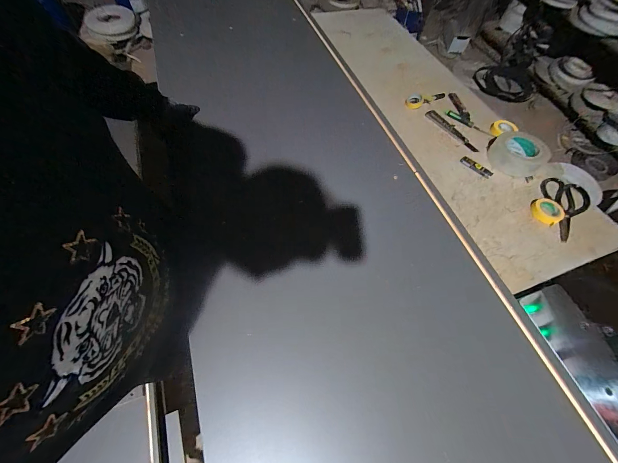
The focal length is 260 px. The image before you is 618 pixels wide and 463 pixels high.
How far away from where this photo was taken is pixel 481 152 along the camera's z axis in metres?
0.71

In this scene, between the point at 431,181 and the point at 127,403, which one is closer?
the point at 431,181

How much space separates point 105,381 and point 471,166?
82.2 centimetres

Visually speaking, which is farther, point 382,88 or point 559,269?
point 382,88

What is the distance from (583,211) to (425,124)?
43.0 cm

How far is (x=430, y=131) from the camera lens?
746 mm

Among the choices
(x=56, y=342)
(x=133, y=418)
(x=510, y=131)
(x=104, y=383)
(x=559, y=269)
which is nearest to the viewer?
(x=56, y=342)

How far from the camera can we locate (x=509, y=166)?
67.8cm

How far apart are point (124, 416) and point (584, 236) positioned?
4.670 feet

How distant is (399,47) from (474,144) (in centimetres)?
50.0

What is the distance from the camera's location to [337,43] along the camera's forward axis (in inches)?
45.77

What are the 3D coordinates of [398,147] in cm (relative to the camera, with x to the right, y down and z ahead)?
(21.8, -20.6, 63.9)

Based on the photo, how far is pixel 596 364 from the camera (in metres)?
0.67

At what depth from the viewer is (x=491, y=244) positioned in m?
0.57

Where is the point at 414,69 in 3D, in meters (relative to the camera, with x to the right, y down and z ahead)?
(0.374, -0.575, 0.931)

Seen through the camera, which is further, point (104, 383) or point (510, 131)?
point (510, 131)

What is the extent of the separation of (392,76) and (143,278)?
41.66 inches

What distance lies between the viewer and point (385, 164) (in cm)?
65.6

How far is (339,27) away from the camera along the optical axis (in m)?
1.09

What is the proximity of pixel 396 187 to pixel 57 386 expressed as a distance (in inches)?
25.20

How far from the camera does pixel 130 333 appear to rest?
306mm

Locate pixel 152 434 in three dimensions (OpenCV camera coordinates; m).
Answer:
(-0.543, 0.705, 0.907)

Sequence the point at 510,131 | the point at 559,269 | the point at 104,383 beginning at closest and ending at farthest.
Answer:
the point at 104,383
the point at 559,269
the point at 510,131
